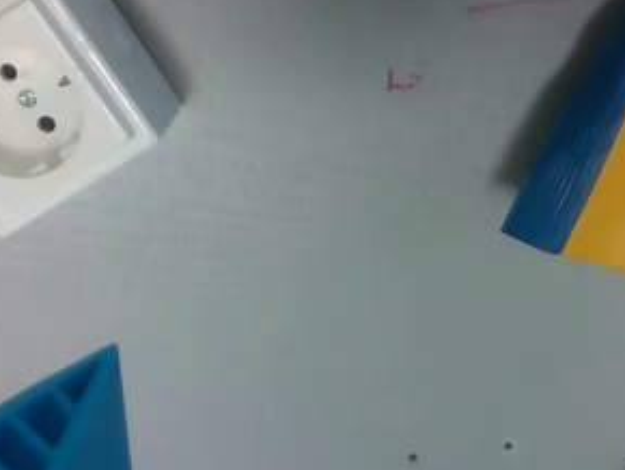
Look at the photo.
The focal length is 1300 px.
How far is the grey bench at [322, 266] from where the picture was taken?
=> About 46 centimetres.
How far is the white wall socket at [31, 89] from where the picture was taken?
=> About 40 centimetres.
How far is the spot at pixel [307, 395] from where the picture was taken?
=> About 48 centimetres.
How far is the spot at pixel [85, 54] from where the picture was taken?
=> About 38 centimetres.
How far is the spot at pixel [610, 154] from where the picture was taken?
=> About 40 centimetres.
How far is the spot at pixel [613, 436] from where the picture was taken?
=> About 48 centimetres.
